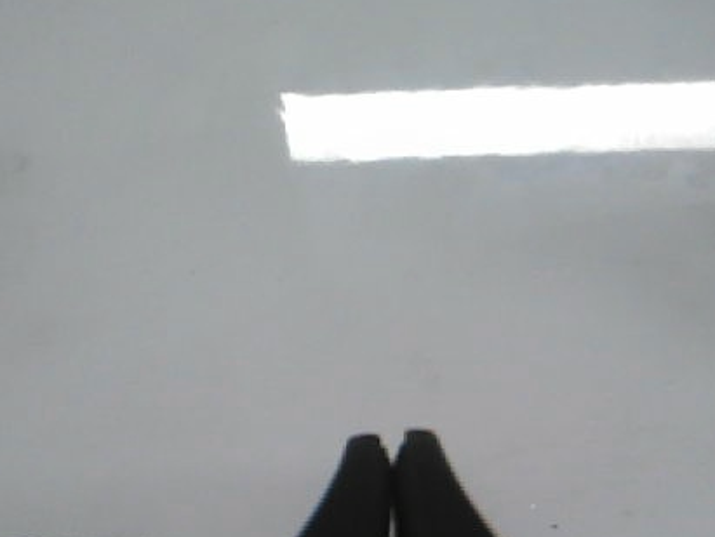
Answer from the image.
Tell me the distance from the camera to the surface at column 40, row 450. Answer in cm.
28.6 cm

Tell me the distance from the camera to the surface at column 314, row 0. Answer in cm.
32.9 cm

Tell me the distance from the camera to the surface at column 595, row 388. Answer in cm.
27.1 cm

Tell me the distance from the camera to the surface at column 122, row 254. Answer in cm.
30.5 cm

